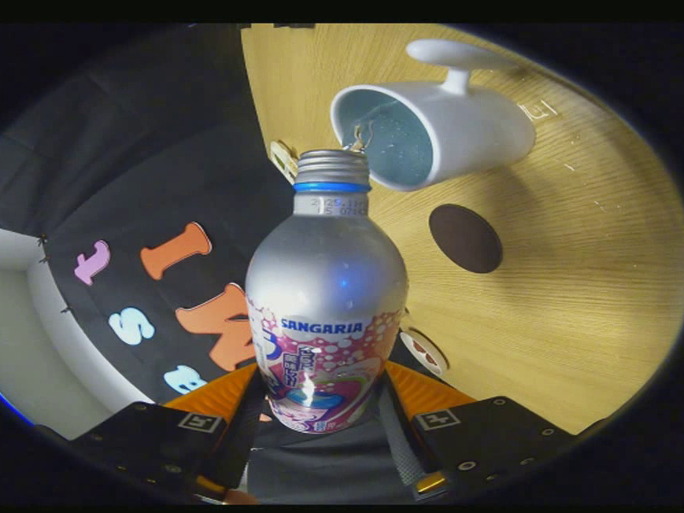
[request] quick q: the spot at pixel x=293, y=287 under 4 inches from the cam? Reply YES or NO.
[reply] YES
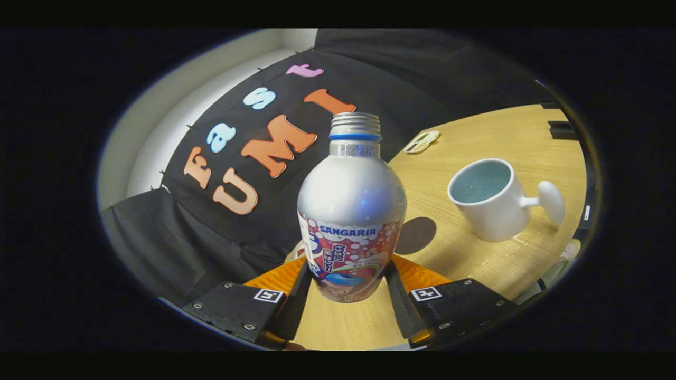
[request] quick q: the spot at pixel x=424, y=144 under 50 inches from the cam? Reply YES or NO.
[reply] YES
